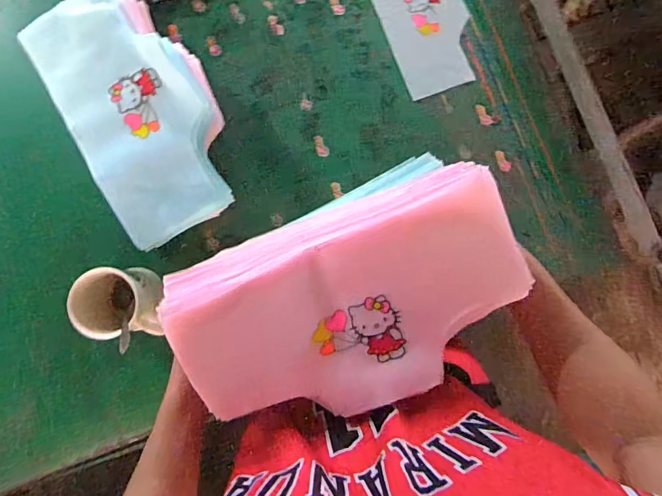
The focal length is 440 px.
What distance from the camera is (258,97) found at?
671 millimetres

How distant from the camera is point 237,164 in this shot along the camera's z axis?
65.8 centimetres

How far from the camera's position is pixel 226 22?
674 millimetres

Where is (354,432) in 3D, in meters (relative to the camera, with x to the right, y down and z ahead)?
(0.022, 0.179, 0.437)

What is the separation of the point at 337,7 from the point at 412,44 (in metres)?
0.131

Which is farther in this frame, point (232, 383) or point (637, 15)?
point (637, 15)

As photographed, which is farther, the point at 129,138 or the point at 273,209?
the point at 273,209

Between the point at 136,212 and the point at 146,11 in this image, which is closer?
the point at 136,212

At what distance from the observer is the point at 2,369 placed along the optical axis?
635 millimetres

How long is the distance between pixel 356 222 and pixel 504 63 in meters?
0.449

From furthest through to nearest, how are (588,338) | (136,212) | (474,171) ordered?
1. (136,212)
2. (588,338)
3. (474,171)

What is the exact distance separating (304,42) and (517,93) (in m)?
0.341

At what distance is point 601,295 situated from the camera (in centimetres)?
69.3

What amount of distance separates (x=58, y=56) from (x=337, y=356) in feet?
1.649

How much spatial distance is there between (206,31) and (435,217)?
49.4 centimetres

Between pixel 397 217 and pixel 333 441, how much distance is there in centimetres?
22.4

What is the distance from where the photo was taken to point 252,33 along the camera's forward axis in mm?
676

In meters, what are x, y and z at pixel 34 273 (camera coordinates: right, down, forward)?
(-0.447, 0.038, 0.652)

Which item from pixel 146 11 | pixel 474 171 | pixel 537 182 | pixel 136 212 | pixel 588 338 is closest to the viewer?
pixel 474 171

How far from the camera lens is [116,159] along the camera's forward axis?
544mm

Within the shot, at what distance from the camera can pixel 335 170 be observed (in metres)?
0.671

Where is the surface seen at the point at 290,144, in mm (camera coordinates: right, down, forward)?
(-62, -158, 668)

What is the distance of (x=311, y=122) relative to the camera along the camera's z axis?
0.673 meters
